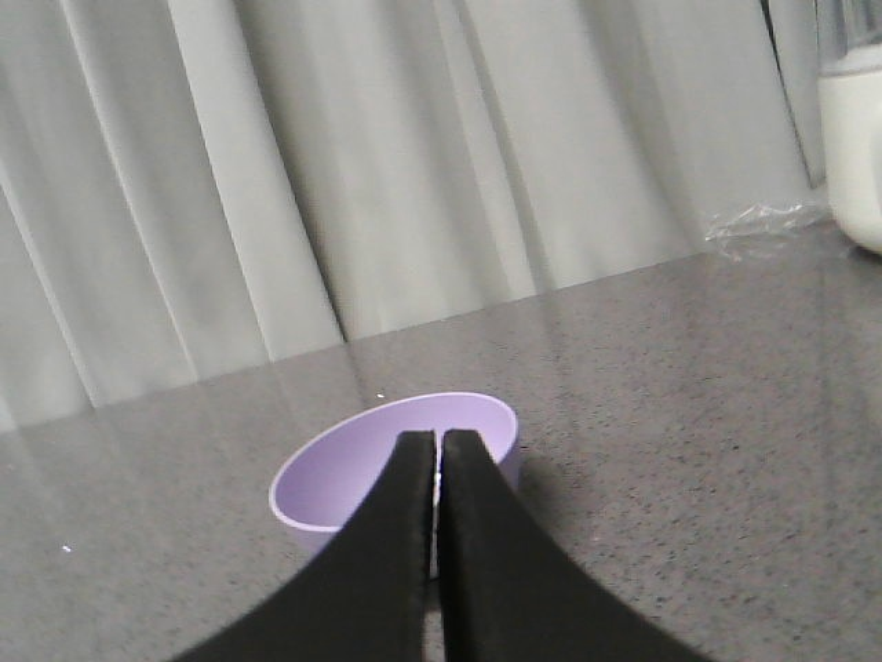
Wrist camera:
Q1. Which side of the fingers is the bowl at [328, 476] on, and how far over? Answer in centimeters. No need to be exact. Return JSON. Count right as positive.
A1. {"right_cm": -6}

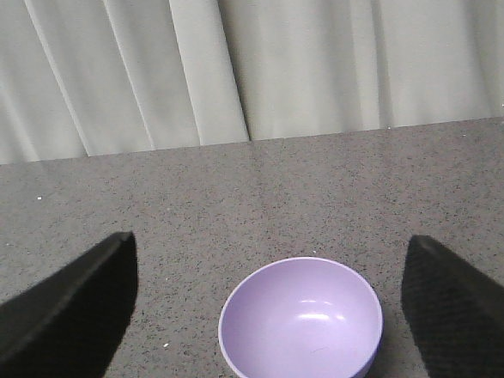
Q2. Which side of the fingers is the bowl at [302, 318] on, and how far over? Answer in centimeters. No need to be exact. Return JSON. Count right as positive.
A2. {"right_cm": 3}

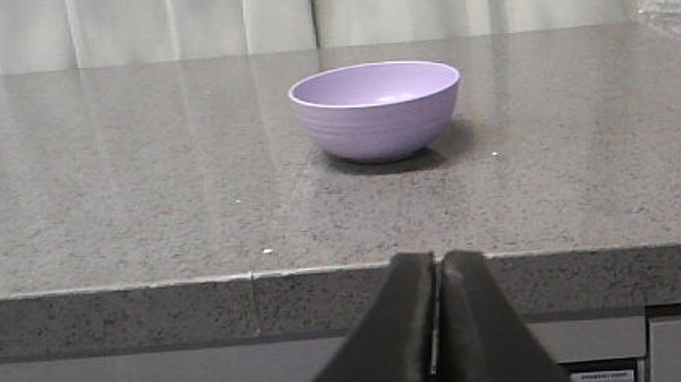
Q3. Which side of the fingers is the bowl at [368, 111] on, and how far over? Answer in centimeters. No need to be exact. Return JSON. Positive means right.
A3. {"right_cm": -4}

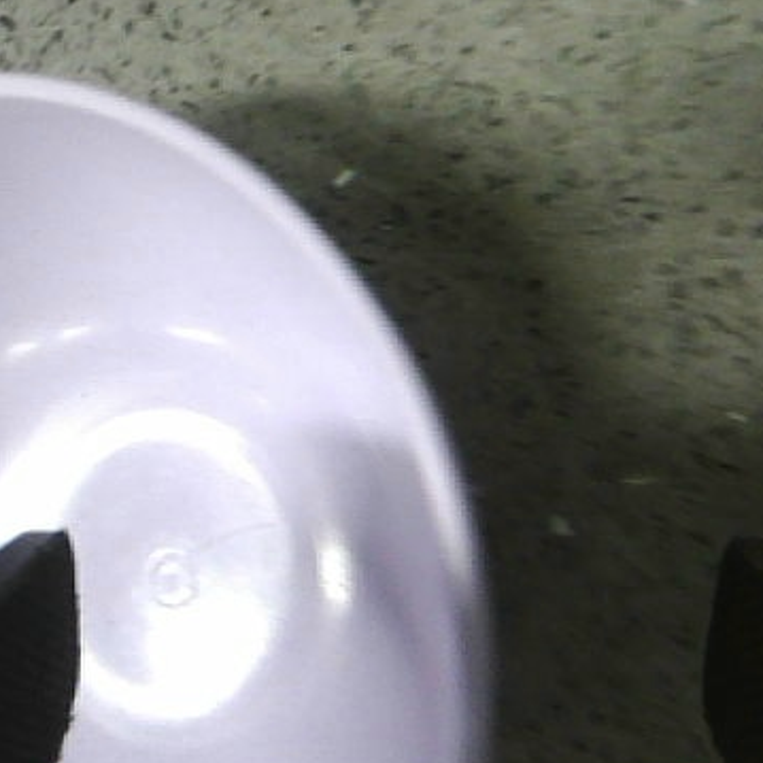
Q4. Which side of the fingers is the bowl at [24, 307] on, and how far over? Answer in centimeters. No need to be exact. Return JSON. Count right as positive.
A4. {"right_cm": -6}

